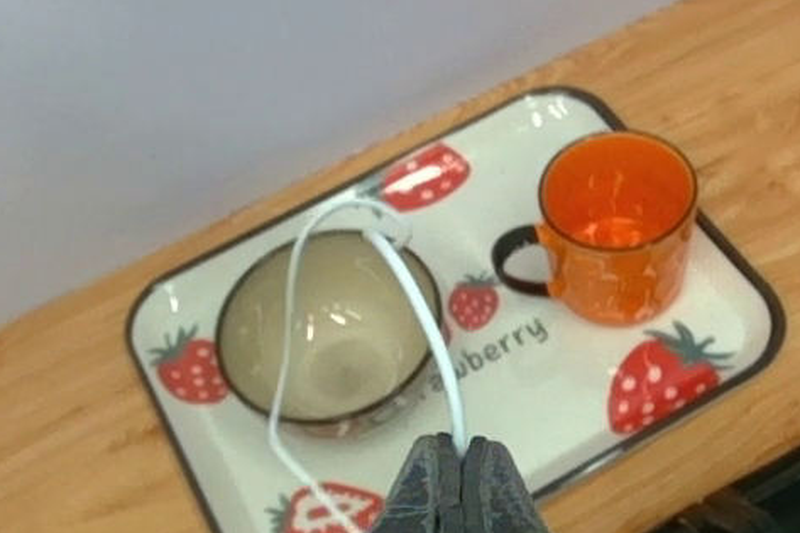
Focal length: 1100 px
After a quarter turn to the left, which edge would the orange cup be closer to, the bottom or top? Top
For someone facing the lens head-on, which arm, right or left, would have to reach across their body to touch the strawberry tray at x=577, y=388? Right
